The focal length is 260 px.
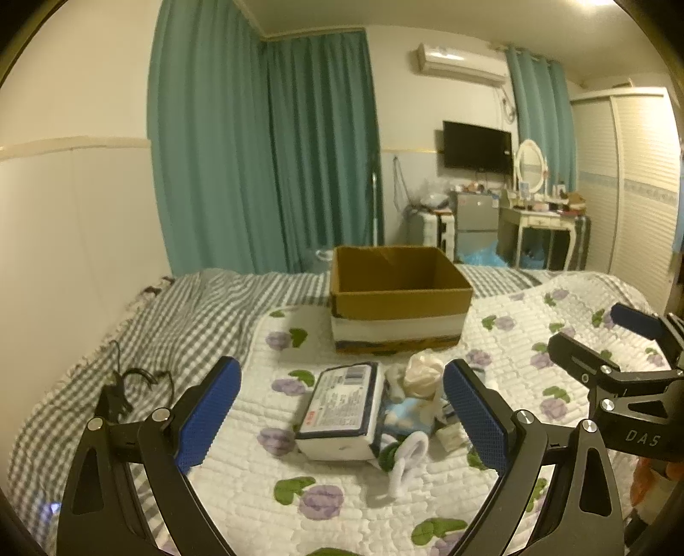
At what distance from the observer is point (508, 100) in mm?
1695

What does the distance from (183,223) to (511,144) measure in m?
2.664

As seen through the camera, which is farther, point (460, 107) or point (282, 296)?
point (460, 107)

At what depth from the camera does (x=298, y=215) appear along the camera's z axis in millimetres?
2291

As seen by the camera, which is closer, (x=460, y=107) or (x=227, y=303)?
(x=227, y=303)

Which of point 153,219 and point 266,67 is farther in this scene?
point 266,67

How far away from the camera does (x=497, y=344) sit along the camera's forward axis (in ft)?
1.297

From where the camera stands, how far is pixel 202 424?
72 millimetres

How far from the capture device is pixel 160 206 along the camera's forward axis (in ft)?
2.311

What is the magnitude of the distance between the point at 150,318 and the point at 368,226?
80.02 inches

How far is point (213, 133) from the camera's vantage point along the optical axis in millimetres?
1070

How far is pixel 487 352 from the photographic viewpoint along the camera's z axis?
1.267ft

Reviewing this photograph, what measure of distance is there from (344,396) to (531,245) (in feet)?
8.721

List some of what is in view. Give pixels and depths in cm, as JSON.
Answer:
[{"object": "open brown cardboard box", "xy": [400, 300], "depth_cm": 36.3}, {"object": "tissue pack", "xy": [338, 411], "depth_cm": 25.3}]

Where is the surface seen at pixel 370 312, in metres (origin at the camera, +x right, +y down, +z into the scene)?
(0.044, 0.034, 0.372)

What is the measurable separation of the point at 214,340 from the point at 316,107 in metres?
2.258

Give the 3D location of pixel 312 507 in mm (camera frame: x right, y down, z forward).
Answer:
(-26, 215, 193)

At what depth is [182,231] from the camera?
91.3cm
